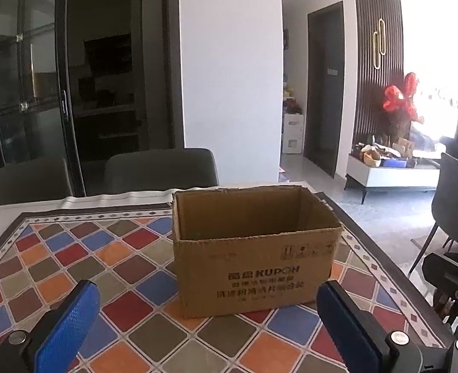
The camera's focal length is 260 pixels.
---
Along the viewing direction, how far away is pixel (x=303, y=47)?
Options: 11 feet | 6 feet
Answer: 11 feet
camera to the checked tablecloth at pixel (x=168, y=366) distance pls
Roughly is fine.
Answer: 1 foot
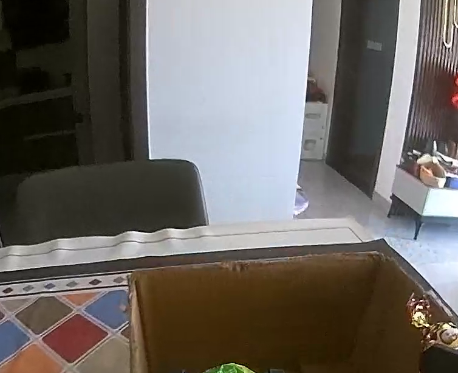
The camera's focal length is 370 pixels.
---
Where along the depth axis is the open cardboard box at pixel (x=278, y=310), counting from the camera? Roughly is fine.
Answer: 1 foot
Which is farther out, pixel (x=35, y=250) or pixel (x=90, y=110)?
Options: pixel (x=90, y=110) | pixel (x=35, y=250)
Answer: pixel (x=90, y=110)
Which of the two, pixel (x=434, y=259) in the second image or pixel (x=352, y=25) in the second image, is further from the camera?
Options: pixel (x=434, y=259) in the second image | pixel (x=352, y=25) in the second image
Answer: pixel (x=352, y=25) in the second image
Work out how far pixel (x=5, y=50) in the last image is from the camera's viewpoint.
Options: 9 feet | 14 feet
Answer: 9 feet
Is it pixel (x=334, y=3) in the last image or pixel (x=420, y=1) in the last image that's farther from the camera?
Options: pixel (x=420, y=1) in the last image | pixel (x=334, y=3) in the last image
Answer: pixel (x=334, y=3) in the last image
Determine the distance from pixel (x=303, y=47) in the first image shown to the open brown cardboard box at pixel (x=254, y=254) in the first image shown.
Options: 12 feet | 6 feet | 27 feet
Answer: 12 feet
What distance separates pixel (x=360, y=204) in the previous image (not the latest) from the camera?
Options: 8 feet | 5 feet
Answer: 8 feet
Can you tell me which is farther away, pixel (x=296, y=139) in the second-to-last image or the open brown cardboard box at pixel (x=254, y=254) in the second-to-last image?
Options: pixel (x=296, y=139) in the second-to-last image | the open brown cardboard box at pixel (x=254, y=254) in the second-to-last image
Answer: pixel (x=296, y=139) in the second-to-last image
